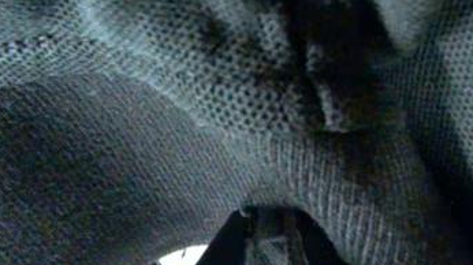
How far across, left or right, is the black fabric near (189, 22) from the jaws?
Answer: 0.014 m left
